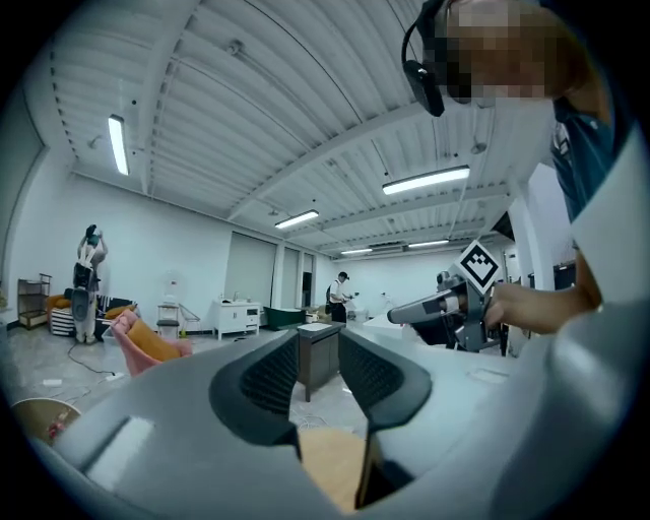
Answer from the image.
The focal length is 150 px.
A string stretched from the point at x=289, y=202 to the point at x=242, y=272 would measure 2580 mm.
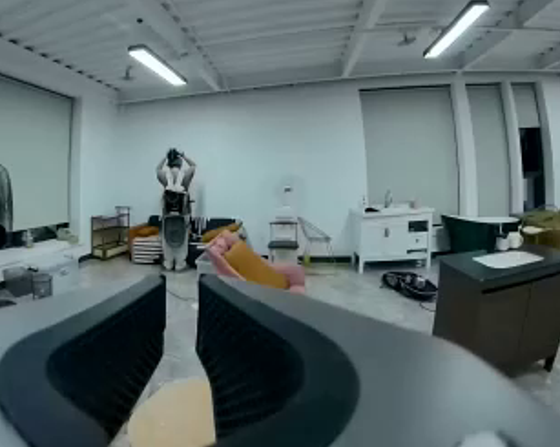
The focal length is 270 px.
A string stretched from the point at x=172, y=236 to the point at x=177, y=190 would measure 704 mm.
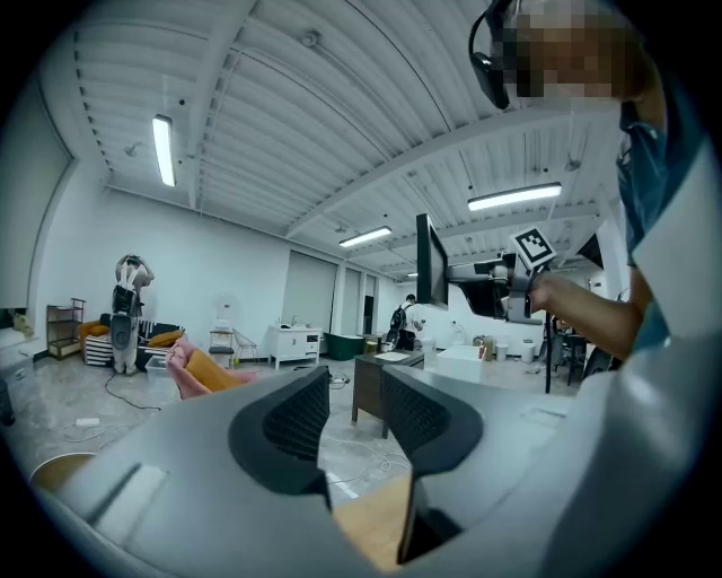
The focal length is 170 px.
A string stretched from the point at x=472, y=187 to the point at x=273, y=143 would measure 2795 mm.
